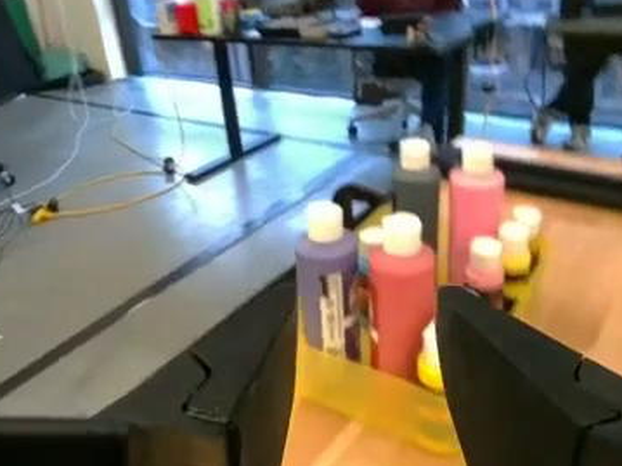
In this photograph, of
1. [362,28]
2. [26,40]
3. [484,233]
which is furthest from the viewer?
[26,40]

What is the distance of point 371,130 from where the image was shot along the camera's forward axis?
3483 millimetres

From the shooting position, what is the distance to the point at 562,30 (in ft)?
3.637

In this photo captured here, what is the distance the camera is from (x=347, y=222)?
2.467 feet

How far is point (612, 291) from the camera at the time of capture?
1.879 feet

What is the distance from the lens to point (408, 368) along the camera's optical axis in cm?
42.5

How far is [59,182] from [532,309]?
311.0 centimetres

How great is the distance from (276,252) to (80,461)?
92.11 inches

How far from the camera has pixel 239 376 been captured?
6.8 cm

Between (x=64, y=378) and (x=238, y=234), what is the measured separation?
3.198 feet

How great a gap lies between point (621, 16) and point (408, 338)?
39.41 inches

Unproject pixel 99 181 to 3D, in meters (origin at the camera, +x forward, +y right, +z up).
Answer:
(3.162, -1.194, 0.295)

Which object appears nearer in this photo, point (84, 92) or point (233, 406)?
point (233, 406)

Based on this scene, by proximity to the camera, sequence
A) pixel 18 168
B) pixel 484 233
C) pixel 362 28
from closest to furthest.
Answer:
pixel 484 233 → pixel 362 28 → pixel 18 168

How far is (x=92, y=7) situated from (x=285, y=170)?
285.4 centimetres

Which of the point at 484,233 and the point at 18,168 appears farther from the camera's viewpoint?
the point at 18,168

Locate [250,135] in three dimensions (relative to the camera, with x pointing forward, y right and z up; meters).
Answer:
(3.616, -0.391, 0.629)

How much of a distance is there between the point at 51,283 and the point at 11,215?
2.648ft

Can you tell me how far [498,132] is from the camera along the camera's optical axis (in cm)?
316.2

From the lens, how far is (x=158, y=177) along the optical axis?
316.1cm

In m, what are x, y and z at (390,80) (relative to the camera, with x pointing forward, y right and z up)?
(3.371, 0.485, 0.927)

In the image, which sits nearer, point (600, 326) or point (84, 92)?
point (600, 326)

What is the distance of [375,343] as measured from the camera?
0.433 m
